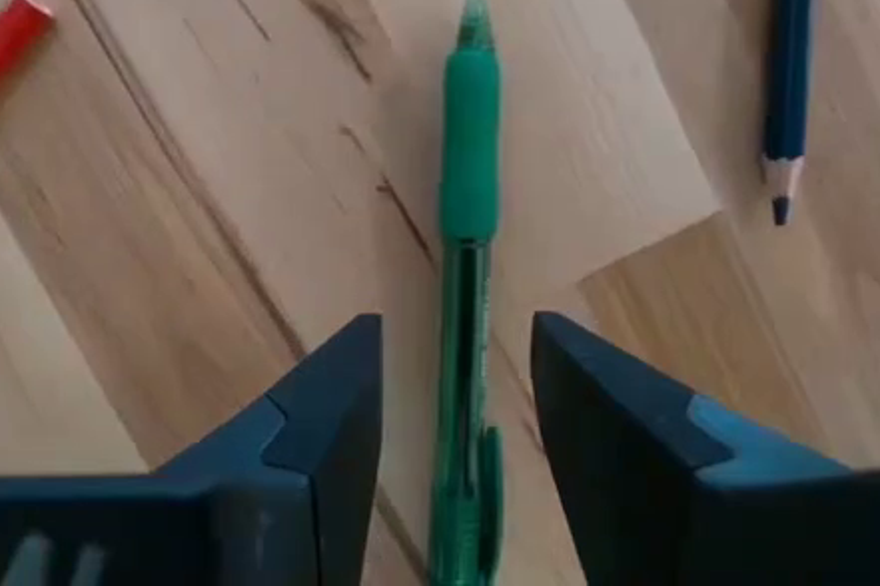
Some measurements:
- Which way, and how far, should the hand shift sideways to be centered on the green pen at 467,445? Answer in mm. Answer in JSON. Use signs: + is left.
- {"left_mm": -2}
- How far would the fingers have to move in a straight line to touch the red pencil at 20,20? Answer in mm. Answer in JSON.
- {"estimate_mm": 107}
